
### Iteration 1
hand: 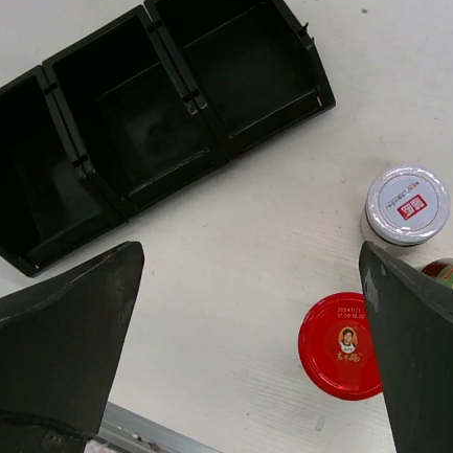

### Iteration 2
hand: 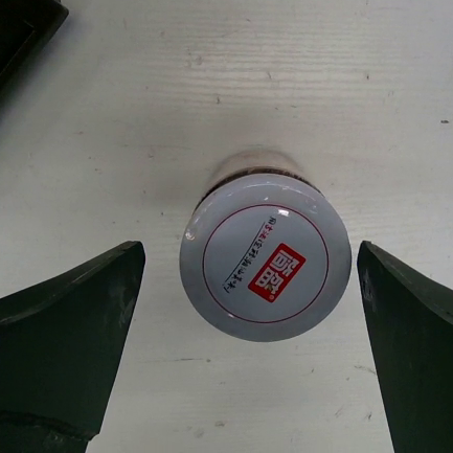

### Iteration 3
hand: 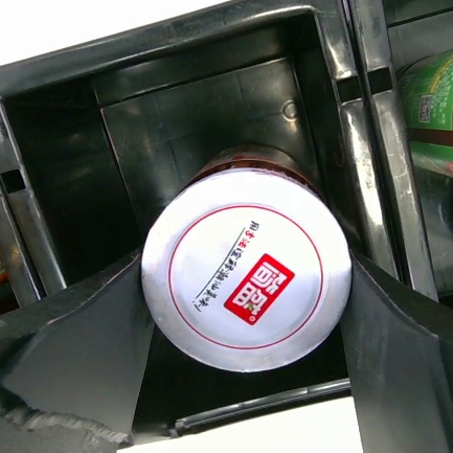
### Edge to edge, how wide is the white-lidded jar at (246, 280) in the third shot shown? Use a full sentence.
The white-lidded jar at (246, 280) in the third shot shown is approximately 2.4 in in width.

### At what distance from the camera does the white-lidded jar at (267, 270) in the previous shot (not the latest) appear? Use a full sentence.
The white-lidded jar at (267, 270) in the previous shot (not the latest) lies at roughly 5.7 in from the camera.

